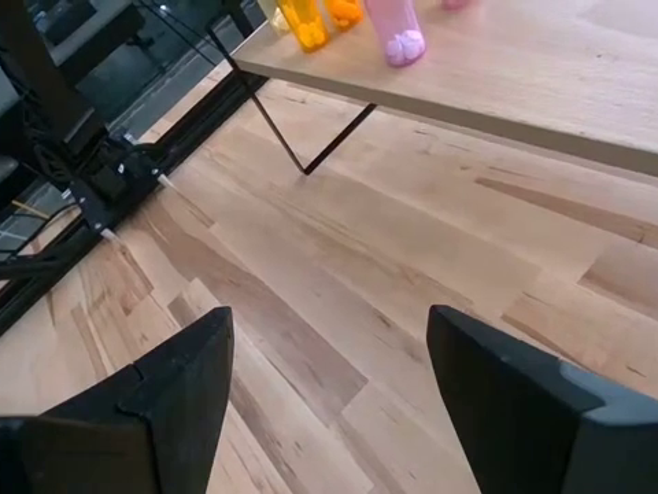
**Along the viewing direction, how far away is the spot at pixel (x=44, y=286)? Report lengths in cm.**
58.0 centimetres.

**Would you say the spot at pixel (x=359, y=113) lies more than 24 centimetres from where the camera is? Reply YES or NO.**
YES.

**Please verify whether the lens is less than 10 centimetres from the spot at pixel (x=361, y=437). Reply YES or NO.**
NO.

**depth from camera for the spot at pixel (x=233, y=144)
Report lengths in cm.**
59.3 centimetres.

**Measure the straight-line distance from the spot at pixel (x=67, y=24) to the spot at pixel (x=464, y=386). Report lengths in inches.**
40.9 inches.

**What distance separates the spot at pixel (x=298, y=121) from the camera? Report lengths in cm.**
55.6 centimetres.

